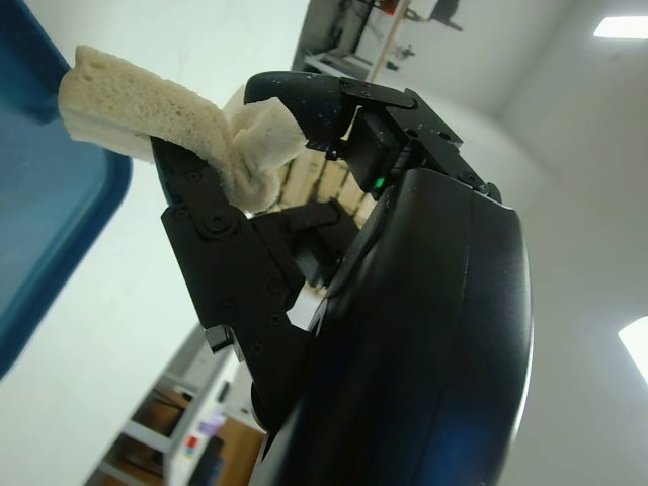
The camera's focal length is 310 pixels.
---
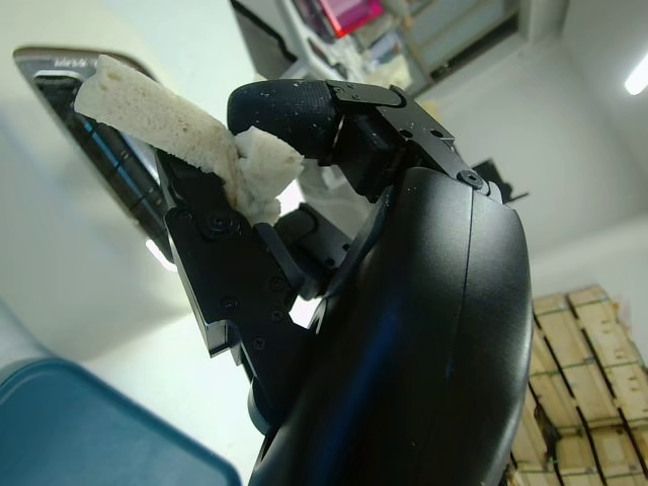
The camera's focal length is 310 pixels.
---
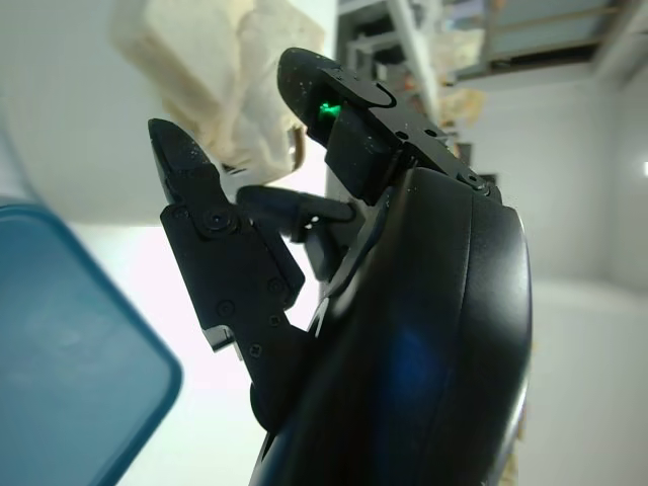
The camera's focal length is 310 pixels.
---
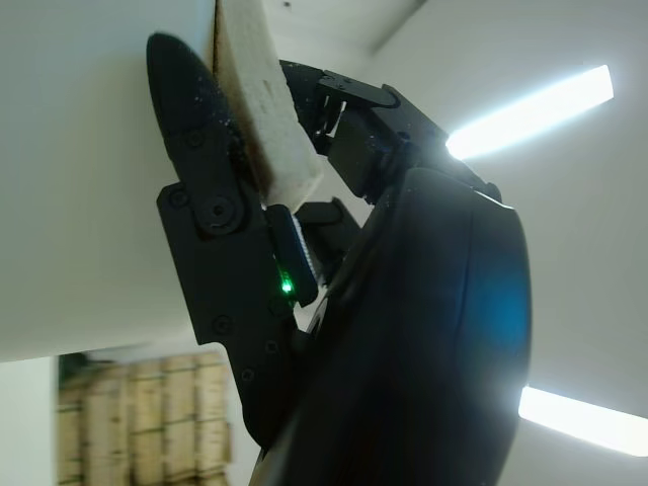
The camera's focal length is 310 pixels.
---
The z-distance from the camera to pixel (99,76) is 3 inches.
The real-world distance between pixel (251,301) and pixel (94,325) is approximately 3 inches.
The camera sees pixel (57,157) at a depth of 3 inches.
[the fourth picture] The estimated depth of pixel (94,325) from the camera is 4 inches.
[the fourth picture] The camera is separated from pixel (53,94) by 3 inches.
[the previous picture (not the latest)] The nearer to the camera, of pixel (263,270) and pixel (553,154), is pixel (263,270).
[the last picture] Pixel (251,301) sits 3 inches from the camera.
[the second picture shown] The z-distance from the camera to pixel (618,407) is 90 inches.
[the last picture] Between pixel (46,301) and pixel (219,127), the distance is 3 inches.
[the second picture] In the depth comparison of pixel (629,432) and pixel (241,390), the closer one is pixel (241,390).
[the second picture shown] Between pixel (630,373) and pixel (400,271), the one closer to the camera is pixel (400,271).
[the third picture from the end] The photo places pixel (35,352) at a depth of 9 inches.
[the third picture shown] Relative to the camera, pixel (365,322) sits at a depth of 2 inches.
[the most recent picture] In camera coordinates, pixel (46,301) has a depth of 4 inches.
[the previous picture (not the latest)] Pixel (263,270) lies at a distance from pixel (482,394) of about 2 inches.
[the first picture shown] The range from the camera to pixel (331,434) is 2 inches.
